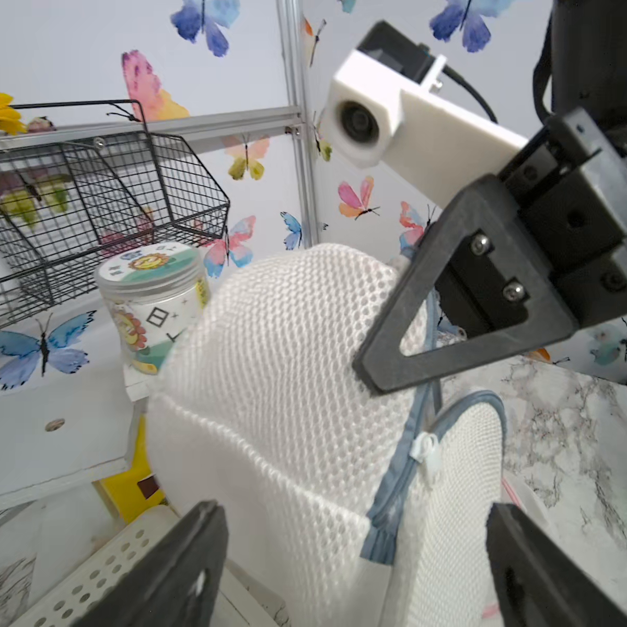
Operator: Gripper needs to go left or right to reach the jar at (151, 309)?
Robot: left
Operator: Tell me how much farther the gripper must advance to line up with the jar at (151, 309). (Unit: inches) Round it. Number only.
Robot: 8
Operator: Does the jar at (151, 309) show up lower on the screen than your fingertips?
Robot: no
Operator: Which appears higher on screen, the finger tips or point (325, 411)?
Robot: point (325, 411)
